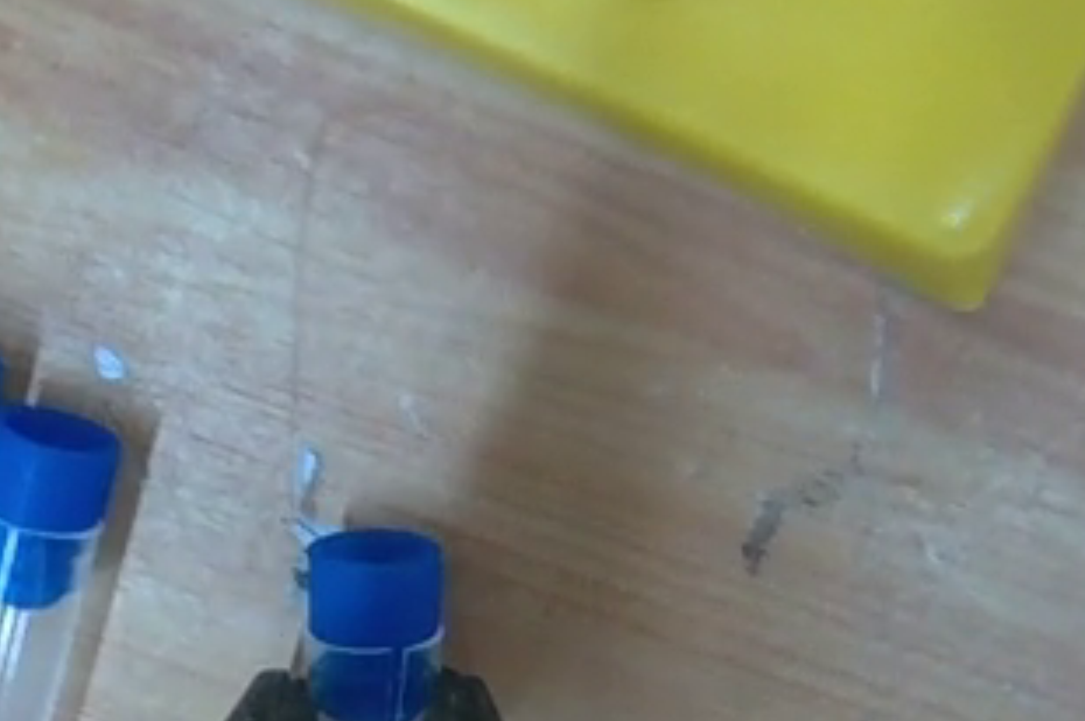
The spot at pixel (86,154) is 0.0 cm above the table.
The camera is 14.0 cm above the table.
